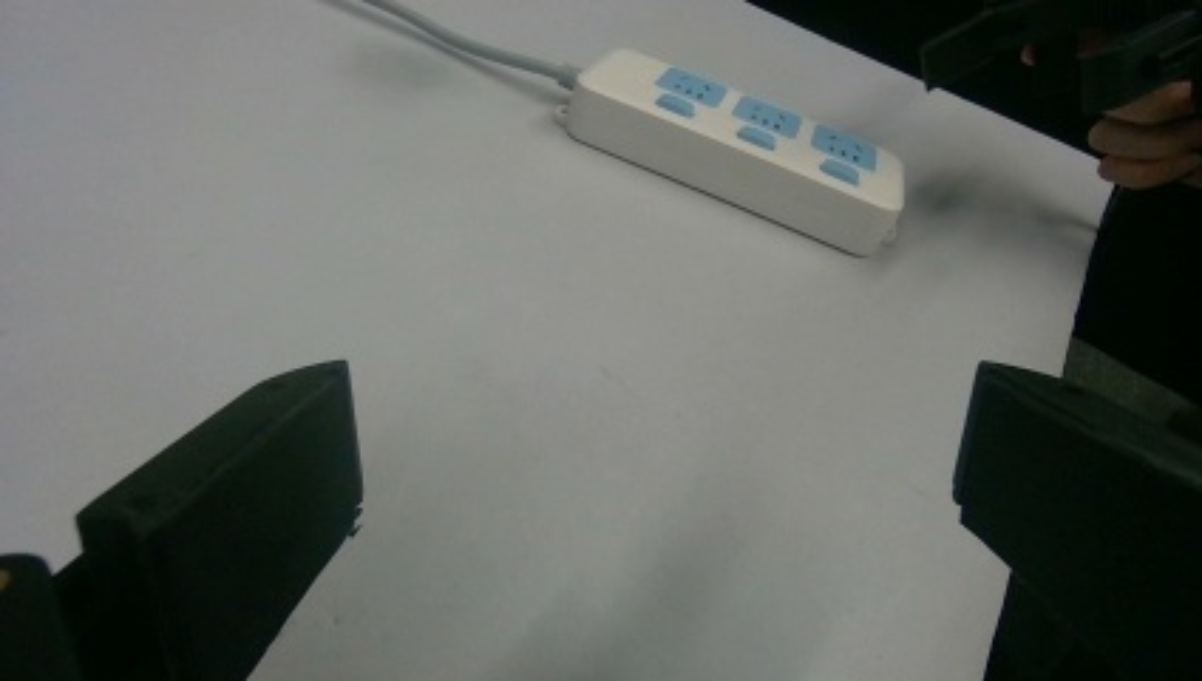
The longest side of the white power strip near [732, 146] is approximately 16.4 cm.
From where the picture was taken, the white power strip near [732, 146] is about 28.6 cm away.
